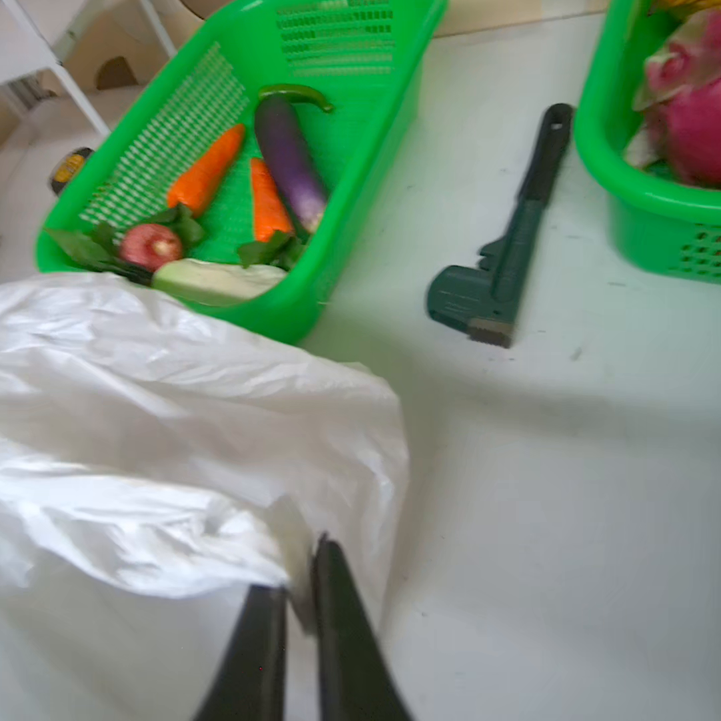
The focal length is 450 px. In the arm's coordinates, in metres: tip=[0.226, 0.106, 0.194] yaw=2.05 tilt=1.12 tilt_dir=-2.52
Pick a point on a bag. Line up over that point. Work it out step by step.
Bag: at (33, 487)
Going straight down, the gripper lands at: (401, 624)
Error right in the image ≈ -0.062 m
Error up in the image ≈ 0.018 m
Image right, in the arm's axes = (cos(yaw), sin(yaw)) = (cos(2.05), sin(2.05)) = (-0.461, 0.887)
Image up, in the arm's axes = (-sin(yaw), cos(yaw)) = (-0.887, -0.461)
Move = error right × image right + error up × image up = -0.062 × (-0.461, 0.887) + 0.018 × (-0.887, -0.461) = (0.013, -0.063) m
Target = tip + move = (0.226, 0.106) + (0.013, -0.063) = (0.239, 0.043) m
Length of the move = √(0.013² + (-0.063)²) = 0.064 m
Lined up already (within 0.02 m)? 0.064 ≥ 0.02, so no
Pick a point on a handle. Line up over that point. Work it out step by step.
Handle: at (558, 120)
Going straight down, the gripper lands at: (401, 624)
Error right in the image ≈ 0.178 m
Error up in the image ≈ 0.325 m
Image right, in the arm's axes = (cos(yaw), sin(yaw)) = (cos(2.05), sin(2.05)) = (-0.461, 0.887)
Image up, in the arm's axes = (-sin(yaw), cos(yaw)) = (-0.887, -0.461)
Move = error right × image right + error up × image up = 0.178 × (-0.461, 0.887) + 0.325 × (-0.887, -0.461) = (-0.370, 0.008) m
Target = tip + move = (0.226, 0.106) + (-0.370, 0.008) = (-0.144, 0.114) m
Length of the move = √((-0.370)² + 0.008²) = 0.370 m
Lined up already (within 0.02 m)? 0.370 ≥ 0.02, so no
